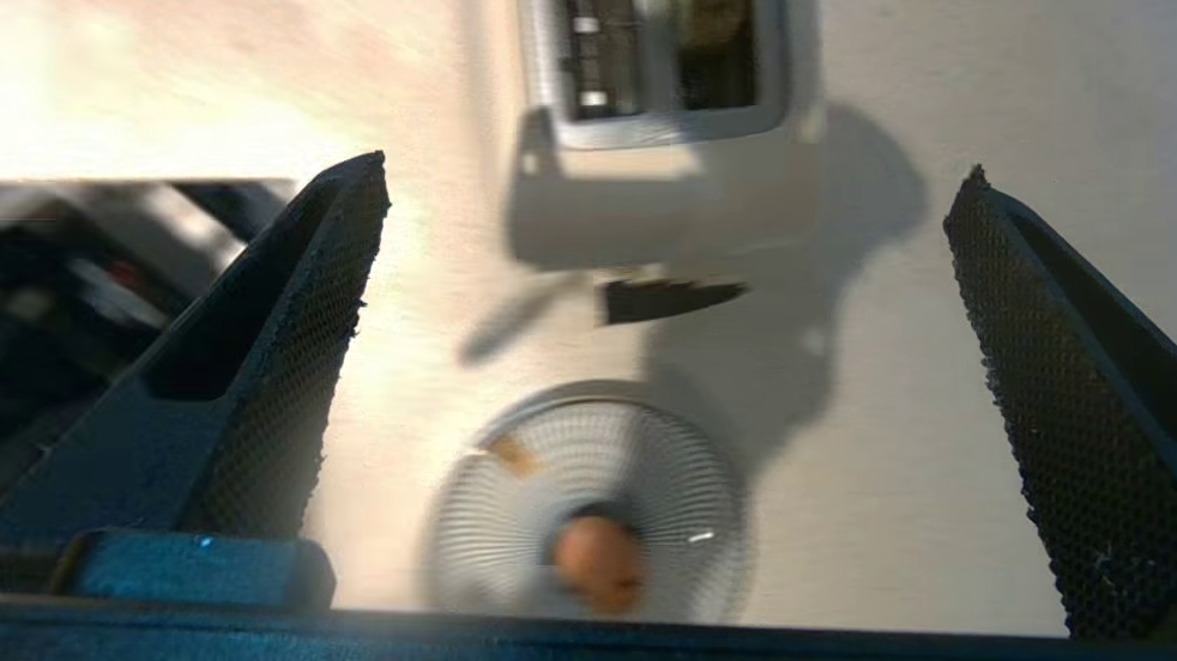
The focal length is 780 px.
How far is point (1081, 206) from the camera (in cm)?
48.9
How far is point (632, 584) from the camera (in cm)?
39.9
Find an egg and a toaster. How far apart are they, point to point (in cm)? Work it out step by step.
Egg: at (593, 559), depth ≈ 39.4 cm
Toaster: at (667, 193), depth ≈ 26.5 cm
Gap across the image ≈ 18.2 cm
Depth gap = 39.4 − 26.5 = 12.9 cm
Total distance = √(gap across the image² + depth gap²) = √(18.2² + 12.9²) = 22.3 cm
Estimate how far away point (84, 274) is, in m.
0.377
